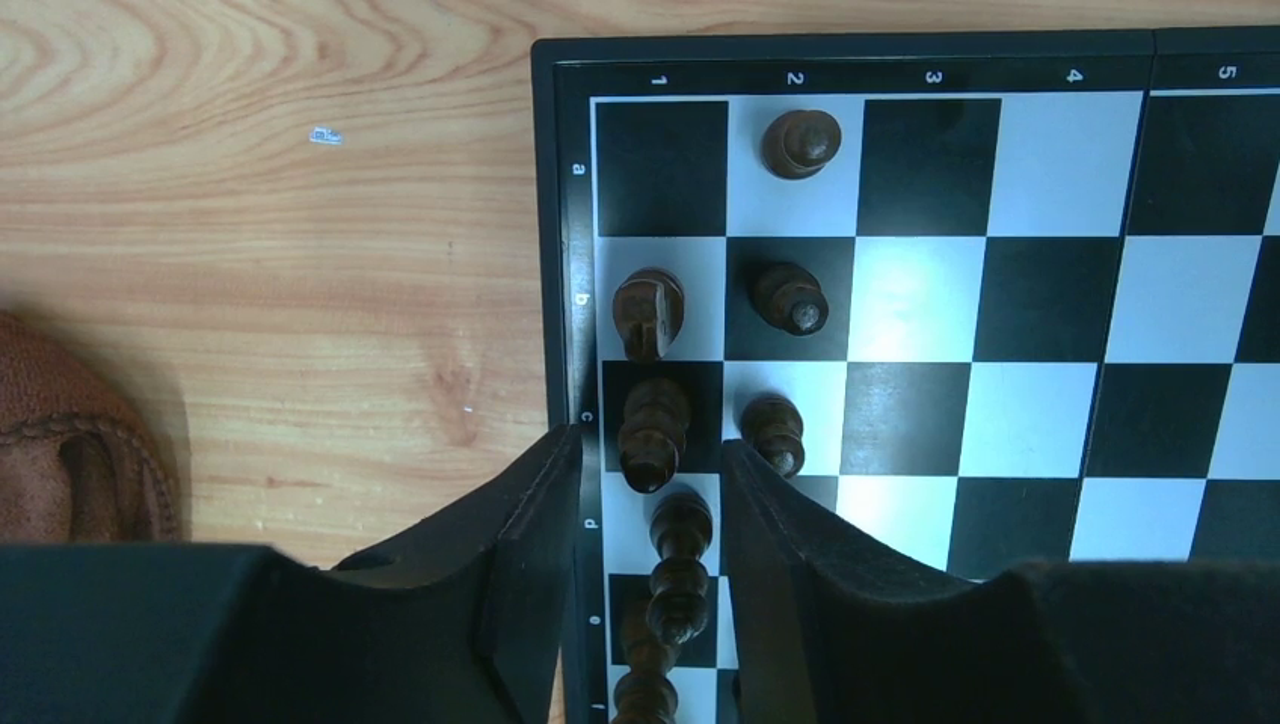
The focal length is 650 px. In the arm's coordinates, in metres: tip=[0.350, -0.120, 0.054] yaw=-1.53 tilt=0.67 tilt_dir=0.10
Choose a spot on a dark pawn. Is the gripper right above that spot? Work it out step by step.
Dark pawn: at (802, 136)
Where the gripper would land: (648, 449)
Offset right in the image ≈ 0.030 m
Offset up in the image ≈ 0.069 m
Image right, in the arm's axes = (cos(yaw), sin(yaw)) = (cos(-1.53), sin(-1.53)) = (0.041, -0.999)
Image up, in the arm's axes = (-sin(yaw), cos(yaw)) = (0.999, 0.041)
Move = offset right · image right + offset up · image up = 0.030 · (0.041, -0.999) + 0.069 · (0.999, 0.041) = (0.070, -0.027) m
Goal = tip + move = (0.350, -0.120) + (0.070, -0.027) = (0.420, -0.147) m
Distance to move = √(0.070² + (-0.027)²) = 0.075 m
Lined up (within 0.02 m)? 0.075 ≥ 0.02, so no
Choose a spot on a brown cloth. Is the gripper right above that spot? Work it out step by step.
Brown cloth: at (86, 483)
Where the gripper would land: (648, 449)
Offset right in the image ≈ -0.160 m
Offset up in the image ≈ -0.023 m
Image right, in the arm's axes = (cos(yaw), sin(yaw)) = (cos(-1.53), sin(-1.53)) = (0.041, -0.999)
Image up, in the arm's axes = (-sin(yaw), cos(yaw)) = (0.999, 0.041)
Move = offset right · image right + offset up · image up = -0.160 · (0.041, -0.999) + (-0.023) · (0.999, 0.041) = (-0.030, 0.159) m
Goal = tip + move = (0.350, -0.120) + (-0.030, 0.159) = (0.320, 0.039) m
Distance to move = √((-0.030)² + 0.159²) = 0.162 m
Lined up (within 0.02 m)? 0.162 ≥ 0.02, so no
